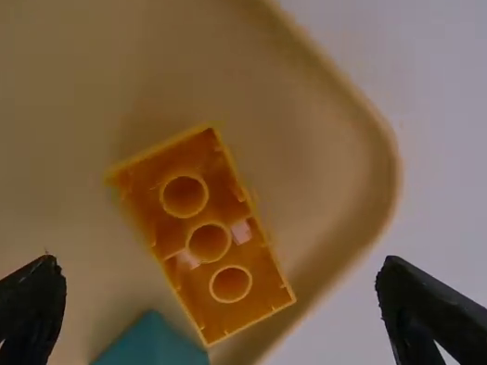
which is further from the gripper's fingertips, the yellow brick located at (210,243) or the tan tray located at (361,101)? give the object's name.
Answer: the tan tray
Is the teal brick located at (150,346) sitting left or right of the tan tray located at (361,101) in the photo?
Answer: left
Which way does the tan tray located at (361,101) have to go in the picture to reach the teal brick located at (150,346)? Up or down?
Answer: down
